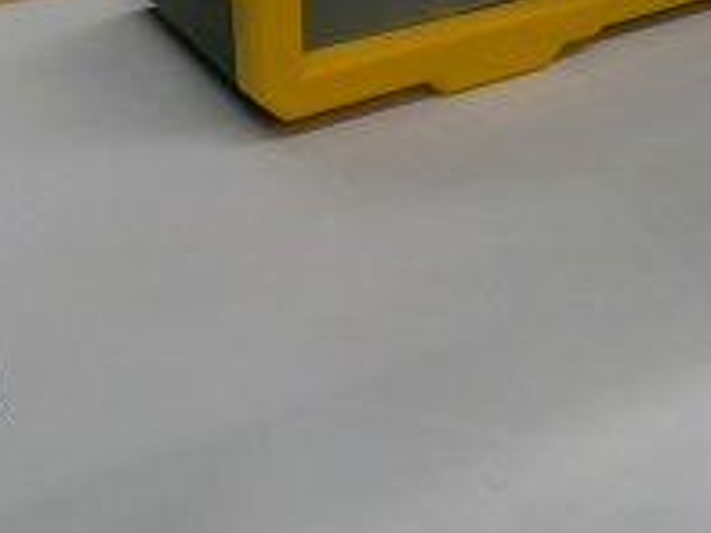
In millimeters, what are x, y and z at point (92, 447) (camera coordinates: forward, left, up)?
(172, 58, -40)

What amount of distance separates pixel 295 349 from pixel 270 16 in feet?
0.36

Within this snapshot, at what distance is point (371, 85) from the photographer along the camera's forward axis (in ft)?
0.91

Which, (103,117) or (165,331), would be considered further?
(103,117)

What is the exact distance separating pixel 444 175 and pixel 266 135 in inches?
2.57

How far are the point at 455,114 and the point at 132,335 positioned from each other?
0.498 ft

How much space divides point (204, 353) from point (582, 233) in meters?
0.12

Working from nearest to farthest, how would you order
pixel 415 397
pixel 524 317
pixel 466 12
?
pixel 415 397, pixel 524 317, pixel 466 12

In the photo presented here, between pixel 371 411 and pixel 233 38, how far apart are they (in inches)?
5.46

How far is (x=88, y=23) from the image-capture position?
1.163ft

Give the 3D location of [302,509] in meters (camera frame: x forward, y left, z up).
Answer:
(0.163, 0.011, -0.049)

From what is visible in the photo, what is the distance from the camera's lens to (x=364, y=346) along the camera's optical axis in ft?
0.65

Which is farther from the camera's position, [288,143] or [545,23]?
[545,23]

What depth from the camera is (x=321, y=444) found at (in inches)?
6.90

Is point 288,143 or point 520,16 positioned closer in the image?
point 288,143

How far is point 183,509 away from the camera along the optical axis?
0.16 metres

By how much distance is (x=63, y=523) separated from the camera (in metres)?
0.16

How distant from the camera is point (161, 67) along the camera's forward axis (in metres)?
0.32

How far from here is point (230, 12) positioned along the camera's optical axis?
25.1 cm

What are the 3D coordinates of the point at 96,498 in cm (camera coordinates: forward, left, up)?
(16.2, 5.4, -4.8)

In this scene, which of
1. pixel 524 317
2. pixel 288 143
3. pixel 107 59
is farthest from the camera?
pixel 107 59

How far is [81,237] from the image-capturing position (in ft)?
0.75

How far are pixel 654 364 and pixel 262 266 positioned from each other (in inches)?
4.10
